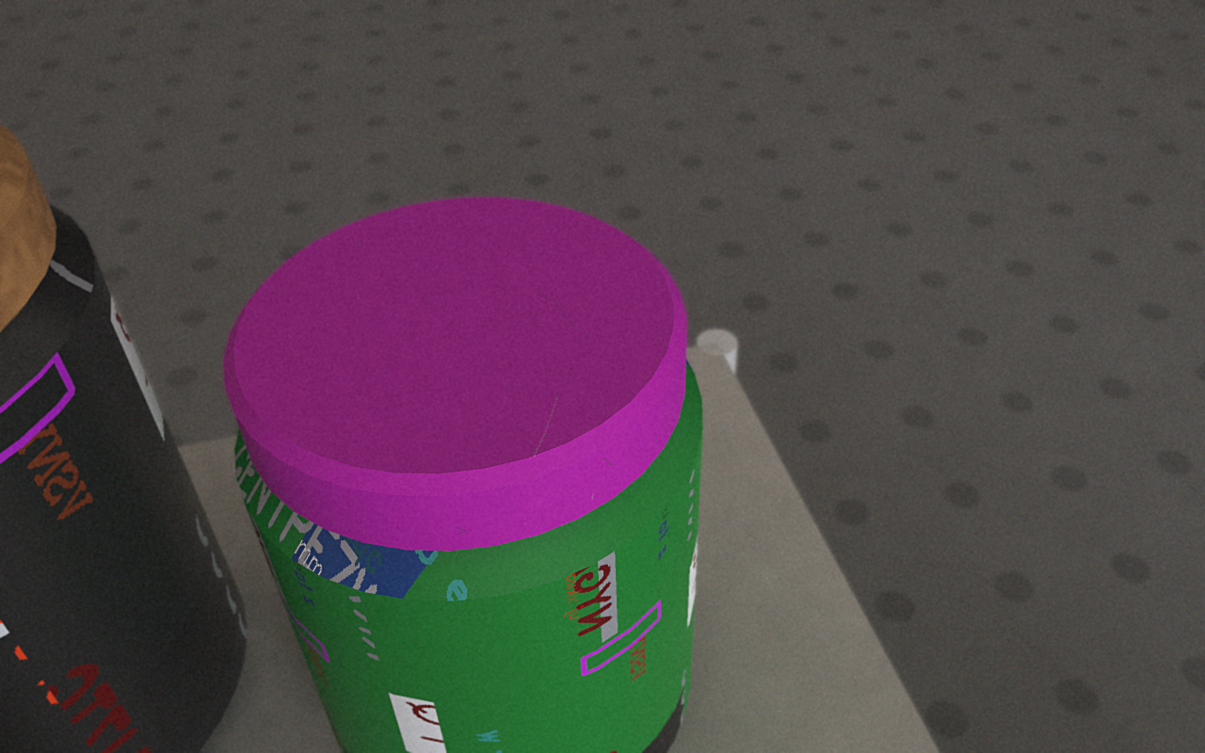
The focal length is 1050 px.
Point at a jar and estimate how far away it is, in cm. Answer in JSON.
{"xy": [477, 477], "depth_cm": 13.3}
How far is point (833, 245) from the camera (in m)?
0.719
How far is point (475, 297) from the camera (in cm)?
16.0
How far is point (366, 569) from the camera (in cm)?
14.4
